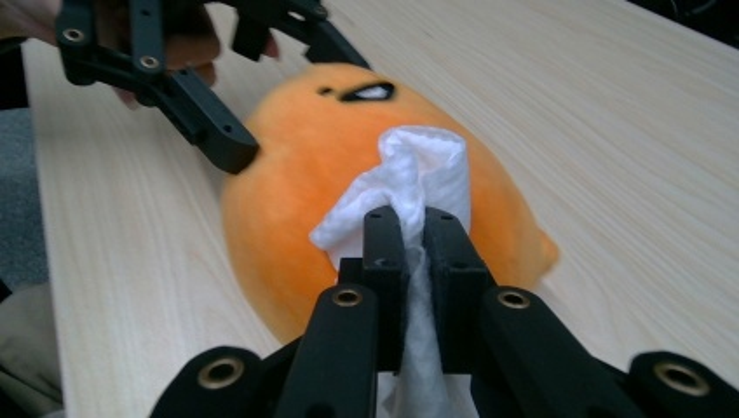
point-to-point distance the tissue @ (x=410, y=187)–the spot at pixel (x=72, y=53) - 12.7 cm
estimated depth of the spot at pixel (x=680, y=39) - 38.6 cm
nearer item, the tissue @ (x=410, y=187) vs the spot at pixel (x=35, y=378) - The tissue @ (x=410, y=187)
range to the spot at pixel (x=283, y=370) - 6.3 cm
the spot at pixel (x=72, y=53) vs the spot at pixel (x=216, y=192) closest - The spot at pixel (x=72, y=53)
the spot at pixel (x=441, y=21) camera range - 39.7 cm
